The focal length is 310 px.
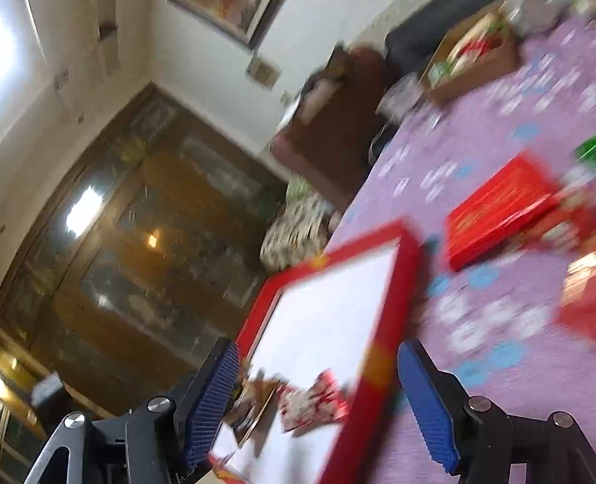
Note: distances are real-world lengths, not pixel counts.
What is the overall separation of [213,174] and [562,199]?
11.176ft

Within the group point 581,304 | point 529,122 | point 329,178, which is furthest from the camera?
point 329,178

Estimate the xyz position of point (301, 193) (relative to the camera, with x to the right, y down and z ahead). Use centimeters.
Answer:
(2.8, -43.0, 275.6)

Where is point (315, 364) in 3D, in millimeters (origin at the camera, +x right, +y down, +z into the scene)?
(15, 112, 268)

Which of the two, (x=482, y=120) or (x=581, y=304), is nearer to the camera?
(x=581, y=304)

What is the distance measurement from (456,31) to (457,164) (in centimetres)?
48.9

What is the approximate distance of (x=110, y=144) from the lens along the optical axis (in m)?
2.853

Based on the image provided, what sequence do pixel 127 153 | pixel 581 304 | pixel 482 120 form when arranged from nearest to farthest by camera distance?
pixel 581 304
pixel 482 120
pixel 127 153

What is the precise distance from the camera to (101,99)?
8.763 feet

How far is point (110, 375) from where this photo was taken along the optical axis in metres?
2.562

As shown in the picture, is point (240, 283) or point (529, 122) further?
point (240, 283)

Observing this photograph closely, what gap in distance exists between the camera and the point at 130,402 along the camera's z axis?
2591 mm

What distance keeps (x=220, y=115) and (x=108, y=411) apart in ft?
11.450

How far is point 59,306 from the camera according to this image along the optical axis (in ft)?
8.033

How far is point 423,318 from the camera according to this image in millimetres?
207

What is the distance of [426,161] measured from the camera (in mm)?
352

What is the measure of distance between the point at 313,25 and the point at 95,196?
2.618 m

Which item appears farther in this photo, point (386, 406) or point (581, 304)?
point (386, 406)

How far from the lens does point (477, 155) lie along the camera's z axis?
0.877 feet

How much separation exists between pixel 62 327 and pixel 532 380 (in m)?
3.548

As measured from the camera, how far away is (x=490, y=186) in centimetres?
18.9

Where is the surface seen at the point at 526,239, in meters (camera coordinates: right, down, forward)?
(0.140, -0.004, 0.153)

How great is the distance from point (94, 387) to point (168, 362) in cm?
92.3
